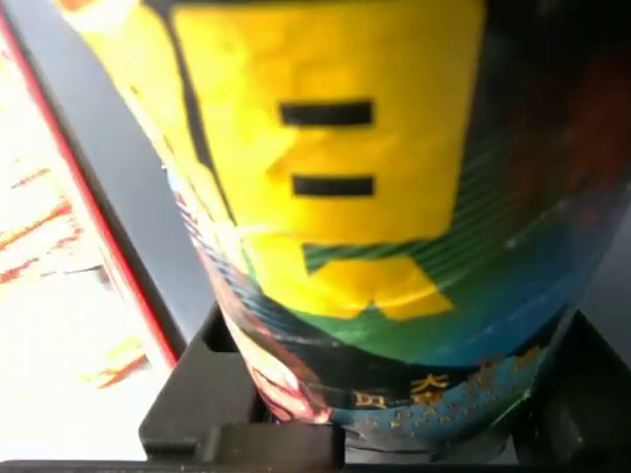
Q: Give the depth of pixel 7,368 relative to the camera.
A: Approximately 125.5 cm
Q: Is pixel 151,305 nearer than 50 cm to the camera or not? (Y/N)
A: Y
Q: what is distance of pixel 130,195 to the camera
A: Approximately 31.3 cm
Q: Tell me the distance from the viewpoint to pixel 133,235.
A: Approximately 29.0 cm
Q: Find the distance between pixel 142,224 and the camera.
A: Approximately 29.7 cm
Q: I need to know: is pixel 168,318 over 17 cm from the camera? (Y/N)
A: Y
